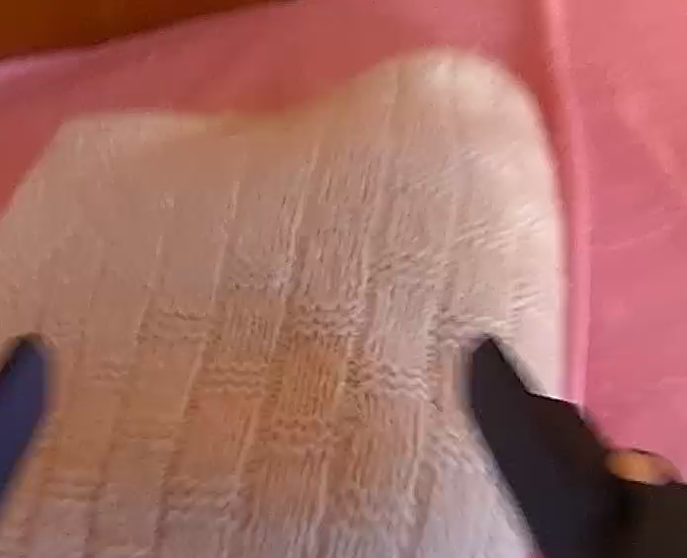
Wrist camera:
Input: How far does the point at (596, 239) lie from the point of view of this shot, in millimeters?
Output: roughly 252 mm
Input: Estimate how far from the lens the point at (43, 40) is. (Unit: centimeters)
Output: roughly 44.3 cm
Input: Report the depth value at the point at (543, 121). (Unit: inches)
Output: roughly 12.0 in
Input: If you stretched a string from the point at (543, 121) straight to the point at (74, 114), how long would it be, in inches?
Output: roughly 11.4 in
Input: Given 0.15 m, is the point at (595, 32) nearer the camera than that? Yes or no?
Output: no
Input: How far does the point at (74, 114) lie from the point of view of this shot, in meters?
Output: roughly 0.365 m
